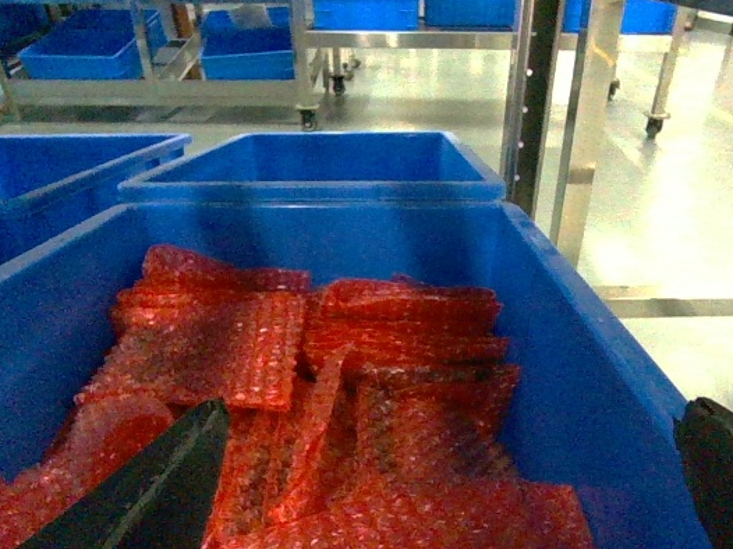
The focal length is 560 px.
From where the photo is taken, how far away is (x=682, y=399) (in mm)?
202

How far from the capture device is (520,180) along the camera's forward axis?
77.5cm

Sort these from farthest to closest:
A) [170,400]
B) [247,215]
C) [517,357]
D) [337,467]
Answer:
[247,215] > [517,357] > [170,400] > [337,467]

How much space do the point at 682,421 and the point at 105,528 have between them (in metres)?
0.093

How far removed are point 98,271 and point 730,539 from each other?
42.9 centimetres

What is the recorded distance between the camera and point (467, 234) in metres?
0.494

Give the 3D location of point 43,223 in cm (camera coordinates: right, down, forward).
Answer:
(-30.5, -4.8, 54.9)

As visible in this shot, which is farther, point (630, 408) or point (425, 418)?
point (425, 418)

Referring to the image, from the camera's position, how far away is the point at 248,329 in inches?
15.74

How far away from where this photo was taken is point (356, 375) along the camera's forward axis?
1.264ft

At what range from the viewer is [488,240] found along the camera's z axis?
49.3cm

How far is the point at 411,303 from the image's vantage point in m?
0.413

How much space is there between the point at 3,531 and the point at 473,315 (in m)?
0.301

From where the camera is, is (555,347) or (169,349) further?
(169,349)

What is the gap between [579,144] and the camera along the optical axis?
0.725 metres

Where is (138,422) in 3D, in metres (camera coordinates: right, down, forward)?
(-0.119, 0.078, 0.297)

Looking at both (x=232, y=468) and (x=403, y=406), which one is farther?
(x=403, y=406)

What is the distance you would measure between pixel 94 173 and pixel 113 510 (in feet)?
2.068

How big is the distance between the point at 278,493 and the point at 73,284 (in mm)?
218

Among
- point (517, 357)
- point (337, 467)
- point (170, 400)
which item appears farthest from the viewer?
point (517, 357)

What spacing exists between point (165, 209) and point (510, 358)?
0.315 m

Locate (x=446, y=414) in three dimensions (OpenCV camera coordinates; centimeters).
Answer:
(5.5, 9.7, 38.1)

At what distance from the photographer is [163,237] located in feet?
1.638
